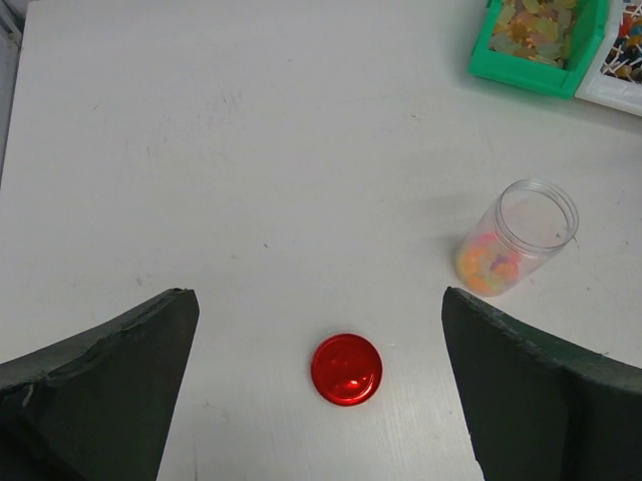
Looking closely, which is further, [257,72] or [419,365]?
[257,72]

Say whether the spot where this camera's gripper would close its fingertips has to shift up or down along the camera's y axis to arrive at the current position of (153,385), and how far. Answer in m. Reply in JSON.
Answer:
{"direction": "down", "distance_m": 0.019}

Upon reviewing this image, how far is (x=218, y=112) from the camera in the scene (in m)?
0.533

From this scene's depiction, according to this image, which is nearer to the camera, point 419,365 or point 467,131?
point 419,365

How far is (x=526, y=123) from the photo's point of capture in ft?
1.684

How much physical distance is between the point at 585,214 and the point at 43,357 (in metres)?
0.510

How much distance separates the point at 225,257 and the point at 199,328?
0.253 feet

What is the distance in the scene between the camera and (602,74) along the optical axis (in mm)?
472

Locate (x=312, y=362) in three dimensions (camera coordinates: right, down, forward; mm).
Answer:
(-8, 112, 398)

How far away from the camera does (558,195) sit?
34.4 centimetres

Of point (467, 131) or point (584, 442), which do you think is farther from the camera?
point (467, 131)

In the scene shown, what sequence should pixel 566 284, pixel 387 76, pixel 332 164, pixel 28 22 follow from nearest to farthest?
pixel 566 284
pixel 332 164
pixel 387 76
pixel 28 22

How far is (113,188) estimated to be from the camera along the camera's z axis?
1.618 ft

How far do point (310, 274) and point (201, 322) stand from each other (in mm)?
118

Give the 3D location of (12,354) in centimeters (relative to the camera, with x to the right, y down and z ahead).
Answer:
(-30.1, 11.1, 41.9)

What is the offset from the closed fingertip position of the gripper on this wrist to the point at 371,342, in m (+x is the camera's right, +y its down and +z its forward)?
(0.050, 0.078, 0.266)

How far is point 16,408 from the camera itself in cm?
6.3

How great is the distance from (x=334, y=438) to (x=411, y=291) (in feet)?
0.512

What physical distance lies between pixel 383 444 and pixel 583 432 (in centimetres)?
34.4

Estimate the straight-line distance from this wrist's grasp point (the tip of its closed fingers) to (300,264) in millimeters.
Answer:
301

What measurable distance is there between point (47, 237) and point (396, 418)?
0.408 m

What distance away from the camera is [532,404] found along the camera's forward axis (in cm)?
8.5

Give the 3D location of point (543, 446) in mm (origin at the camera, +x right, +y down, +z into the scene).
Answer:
(42, 39, 81)

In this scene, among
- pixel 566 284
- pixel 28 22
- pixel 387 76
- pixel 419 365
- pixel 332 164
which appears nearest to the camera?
pixel 419 365

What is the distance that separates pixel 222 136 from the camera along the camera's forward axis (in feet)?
1.701

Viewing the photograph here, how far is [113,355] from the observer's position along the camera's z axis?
0.303ft

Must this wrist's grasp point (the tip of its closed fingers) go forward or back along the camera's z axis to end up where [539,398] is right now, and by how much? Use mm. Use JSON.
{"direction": "back", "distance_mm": 67}
